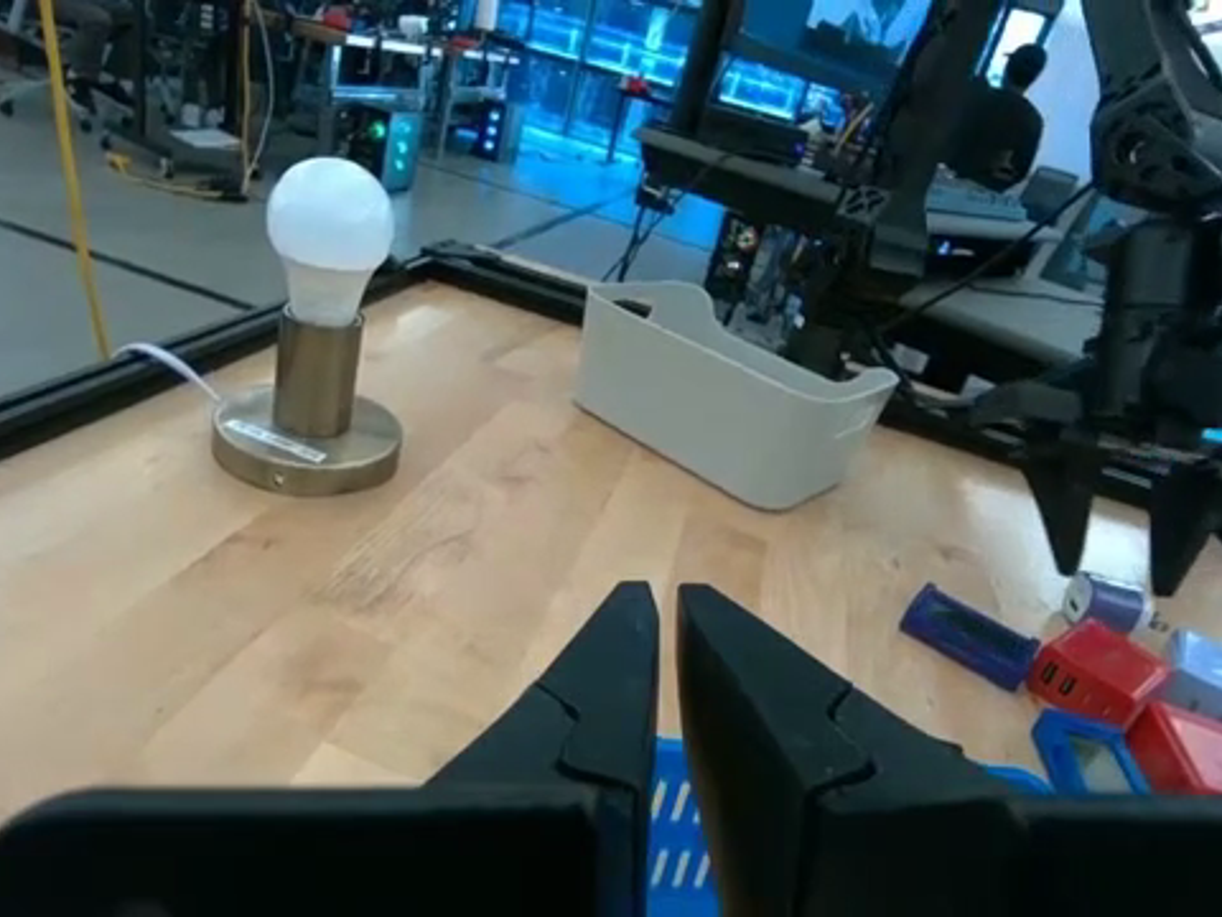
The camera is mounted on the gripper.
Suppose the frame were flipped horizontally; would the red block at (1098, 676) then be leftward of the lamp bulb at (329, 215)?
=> yes
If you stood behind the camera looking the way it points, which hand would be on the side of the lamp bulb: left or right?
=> left
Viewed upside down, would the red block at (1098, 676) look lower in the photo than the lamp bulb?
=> no
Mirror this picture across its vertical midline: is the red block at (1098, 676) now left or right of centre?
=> left
